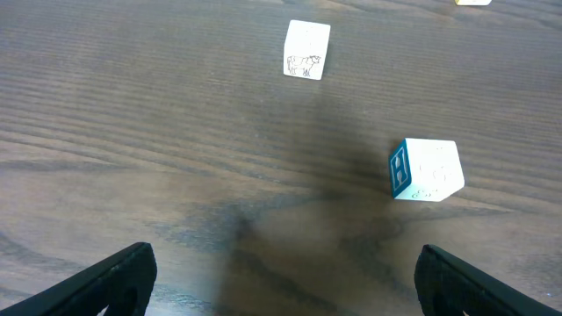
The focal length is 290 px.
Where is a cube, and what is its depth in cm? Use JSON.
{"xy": [424, 162], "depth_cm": 16.5}
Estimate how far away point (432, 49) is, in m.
0.247
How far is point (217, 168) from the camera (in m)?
0.194
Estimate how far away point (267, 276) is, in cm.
16.8
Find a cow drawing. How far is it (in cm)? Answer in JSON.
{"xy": [297, 62], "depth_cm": 21.3}
